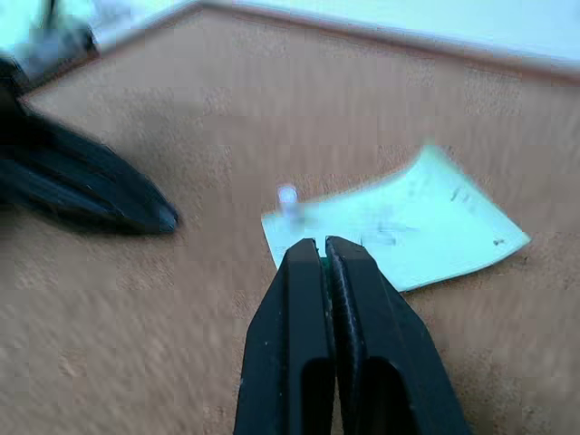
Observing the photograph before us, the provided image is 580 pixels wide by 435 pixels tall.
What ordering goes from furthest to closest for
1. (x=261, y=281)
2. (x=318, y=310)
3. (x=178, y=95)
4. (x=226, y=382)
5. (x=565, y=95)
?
1. (x=178, y=95)
2. (x=565, y=95)
3. (x=261, y=281)
4. (x=226, y=382)
5. (x=318, y=310)

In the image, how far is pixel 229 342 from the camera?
0.110 meters

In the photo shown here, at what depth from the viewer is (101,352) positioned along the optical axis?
0.371 feet

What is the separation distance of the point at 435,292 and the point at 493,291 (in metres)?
0.017

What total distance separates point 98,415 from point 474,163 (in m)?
0.161

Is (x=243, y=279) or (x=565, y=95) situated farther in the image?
(x=565, y=95)

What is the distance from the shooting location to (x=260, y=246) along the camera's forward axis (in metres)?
0.133

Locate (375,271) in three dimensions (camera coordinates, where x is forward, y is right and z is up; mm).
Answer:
(78, 20, -12)

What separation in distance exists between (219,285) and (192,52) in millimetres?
197

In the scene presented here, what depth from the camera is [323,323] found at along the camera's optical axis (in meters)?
0.064

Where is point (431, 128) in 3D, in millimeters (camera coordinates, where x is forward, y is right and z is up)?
(165, 68, 42)

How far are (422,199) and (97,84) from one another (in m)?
0.223

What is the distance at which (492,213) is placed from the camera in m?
0.127

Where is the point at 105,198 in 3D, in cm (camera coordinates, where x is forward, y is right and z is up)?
(12.7, -6.5, 0.7)

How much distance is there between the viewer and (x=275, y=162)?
0.534ft

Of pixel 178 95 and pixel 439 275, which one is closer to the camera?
pixel 439 275

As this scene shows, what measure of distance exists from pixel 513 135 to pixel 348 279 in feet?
0.422

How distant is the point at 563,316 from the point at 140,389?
0.126m

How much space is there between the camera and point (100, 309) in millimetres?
124

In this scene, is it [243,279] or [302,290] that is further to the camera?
[243,279]

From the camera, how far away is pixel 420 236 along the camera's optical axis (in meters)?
0.126

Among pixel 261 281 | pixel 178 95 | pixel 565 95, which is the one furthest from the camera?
pixel 178 95

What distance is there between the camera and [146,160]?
176 millimetres
